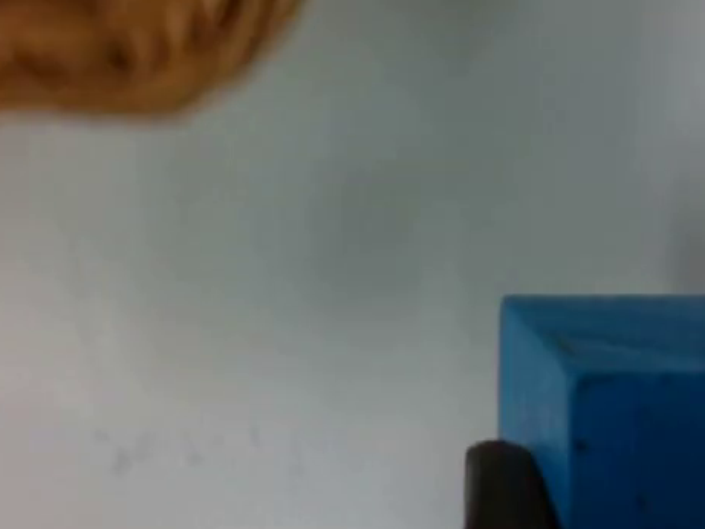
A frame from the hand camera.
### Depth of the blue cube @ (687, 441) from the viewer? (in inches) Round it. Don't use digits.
four inches

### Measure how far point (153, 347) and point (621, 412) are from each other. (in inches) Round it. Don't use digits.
five inches

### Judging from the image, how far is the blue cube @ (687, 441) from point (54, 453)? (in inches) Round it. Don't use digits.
six inches

